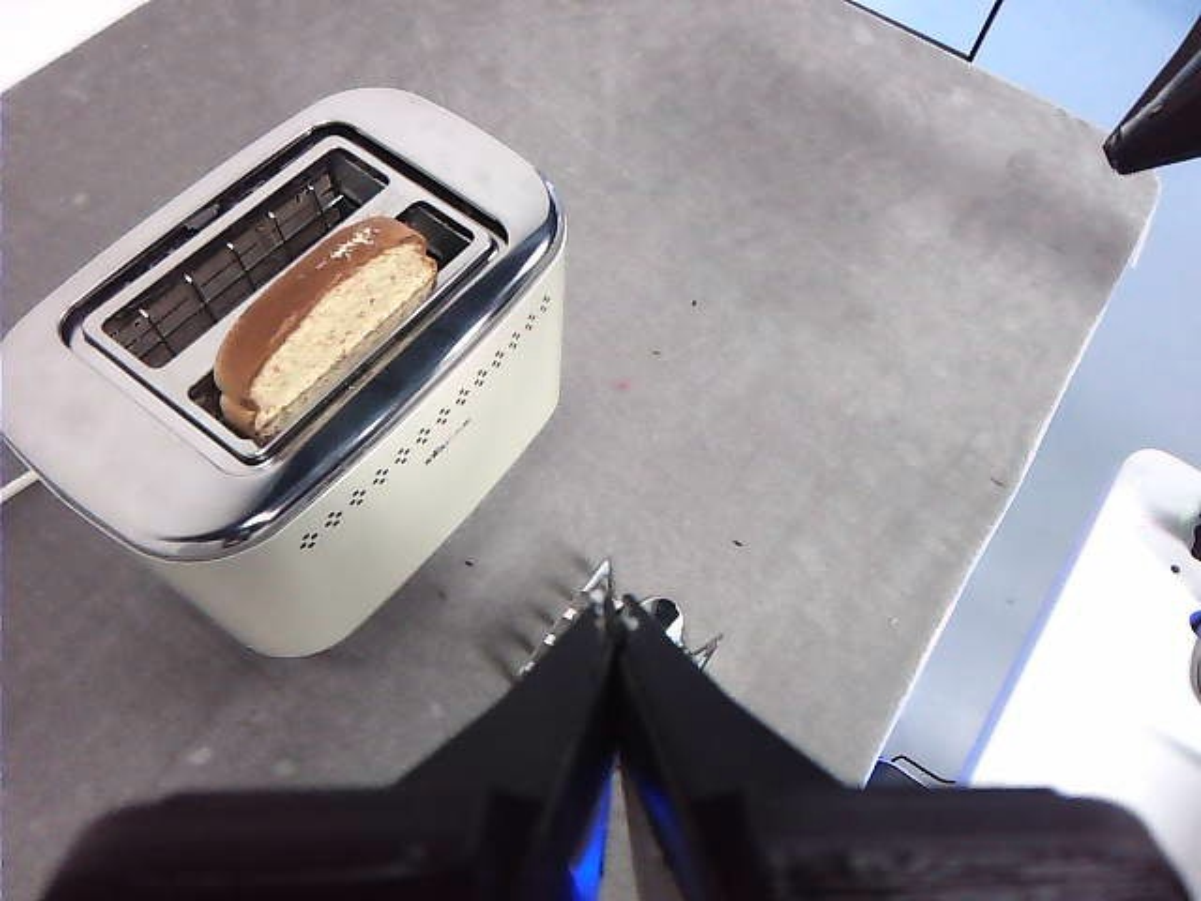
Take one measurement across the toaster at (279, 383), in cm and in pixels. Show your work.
Real size ~ 25.2 cm
Edges: (121, 542), (511, 151)
Size in the image = sqrt((511 - 121)**2 + (542 - 151)**2) = 552 px
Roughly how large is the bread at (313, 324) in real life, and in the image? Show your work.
Real size ~ 10.4 cm
Edges: (222, 405), (418, 233)
Size in the image = sqrt((418 - 222)**2 + (405 - 233)**2) = 261 px
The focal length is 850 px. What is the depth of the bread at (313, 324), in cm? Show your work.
Depth = focal length * real size / size in the image = 850 * 10.4 / 261 = 33.9 cm
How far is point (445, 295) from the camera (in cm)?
38.4
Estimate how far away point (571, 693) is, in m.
0.098
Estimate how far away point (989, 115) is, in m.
0.734
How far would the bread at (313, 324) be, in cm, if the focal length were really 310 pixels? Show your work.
Depth = focal length * real size / size in the image = 310 * 10.4 / 261 = 12.4 cm
